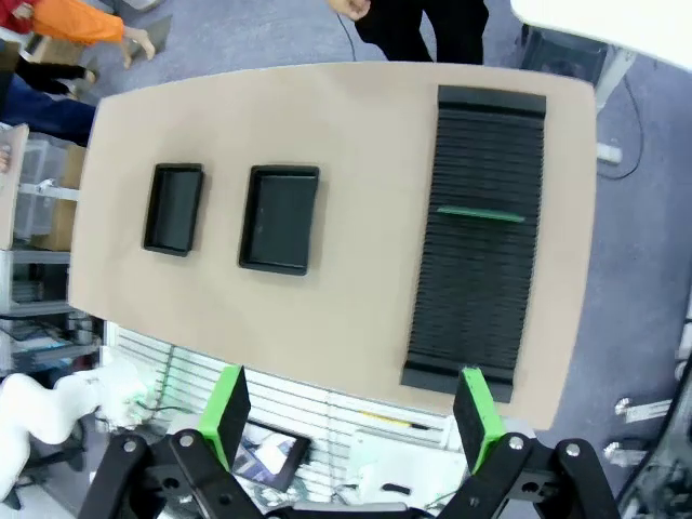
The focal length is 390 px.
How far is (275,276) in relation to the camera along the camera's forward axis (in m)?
0.70

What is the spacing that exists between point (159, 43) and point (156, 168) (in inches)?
70.52

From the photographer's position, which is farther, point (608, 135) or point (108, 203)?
point (608, 135)

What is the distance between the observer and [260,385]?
2.824ft

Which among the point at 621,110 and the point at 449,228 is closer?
the point at 449,228

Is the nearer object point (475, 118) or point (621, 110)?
point (475, 118)

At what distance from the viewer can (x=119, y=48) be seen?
79.62 inches

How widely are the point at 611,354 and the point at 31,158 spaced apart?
9.422ft

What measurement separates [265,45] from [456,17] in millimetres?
1158

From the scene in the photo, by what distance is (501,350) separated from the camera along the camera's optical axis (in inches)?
22.13

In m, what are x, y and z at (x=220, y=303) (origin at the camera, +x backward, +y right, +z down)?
(-0.738, -0.247, 0.064)

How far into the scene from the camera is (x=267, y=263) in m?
0.70

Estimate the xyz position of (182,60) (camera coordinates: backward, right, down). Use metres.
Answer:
(-1.840, -0.925, -1.197)

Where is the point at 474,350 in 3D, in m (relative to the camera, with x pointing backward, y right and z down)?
(-0.575, 0.202, 0.125)

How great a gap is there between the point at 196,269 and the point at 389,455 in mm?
559

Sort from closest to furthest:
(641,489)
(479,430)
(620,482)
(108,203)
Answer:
(479,430) < (108,203) < (641,489) < (620,482)

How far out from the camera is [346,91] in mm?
660

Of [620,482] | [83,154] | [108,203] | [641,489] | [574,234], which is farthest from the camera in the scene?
[83,154]

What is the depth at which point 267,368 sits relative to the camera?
2.322ft

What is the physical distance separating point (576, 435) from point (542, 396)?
1107 mm

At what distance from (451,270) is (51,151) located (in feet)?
6.65

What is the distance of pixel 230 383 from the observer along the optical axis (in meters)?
0.12

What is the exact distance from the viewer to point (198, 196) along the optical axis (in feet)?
2.41
